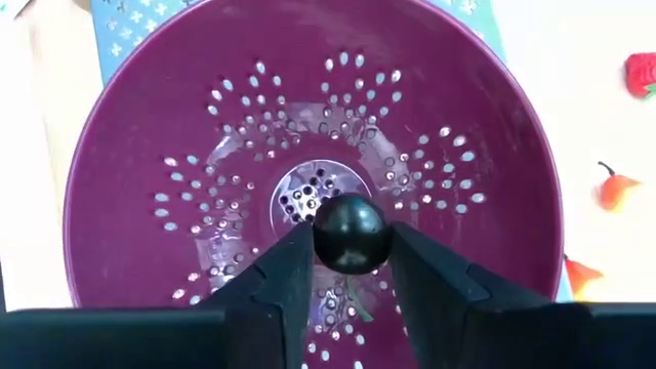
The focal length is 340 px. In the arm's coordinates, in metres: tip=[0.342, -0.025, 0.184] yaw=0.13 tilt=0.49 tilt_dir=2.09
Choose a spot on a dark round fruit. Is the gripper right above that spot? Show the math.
Dark round fruit: at (350, 231)
Spot straight below the gripper: (359, 240)
Error right in the image: about -0.002 m
Error up in the image: about 0.003 m
Image right, in the arm's axes = (cos(yaw), sin(yaw)) = (cos(0.13), sin(0.13)) = (0.992, 0.130)
Image up, in the arm's axes = (-sin(yaw), cos(yaw)) = (-0.130, 0.992)
Move = error right * image right + error up * image up = -0.002 * (0.992, 0.130) + 0.003 * (-0.130, 0.992) = (-0.002, 0.003) m
Target = tip + move = (0.342, -0.025) + (-0.002, 0.003) = (0.340, -0.022) m
Distance to move = sqrt((-0.002)^2 + 0.003^2) = 0.004 m
Lined up (within 0.02 m)? 0.004 < 0.02, so yes
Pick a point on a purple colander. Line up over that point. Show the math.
Purple colander: at (306, 133)
Spot straight below the gripper: (359, 240)
Error right in the image: about -0.027 m
Error up in the image: about 0.045 m
Image right, in the arm's axes = (cos(yaw), sin(yaw)) = (cos(0.13), sin(0.13)) = (0.992, 0.130)
Image up, in the arm's axes = (-sin(yaw), cos(yaw)) = (-0.130, 0.992)
Move = error right * image right + error up * image up = -0.027 * (0.992, 0.130) + 0.045 * (-0.130, 0.992) = (-0.033, 0.041) m
Target = tip + move = (0.342, -0.025) + (-0.033, 0.041) = (0.309, 0.016) m
Distance to move = sqrt((-0.033)^2 + 0.041^2) = 0.053 m
Lined up before moving (within 0.02 m)? 0.053 >= 0.02, so no
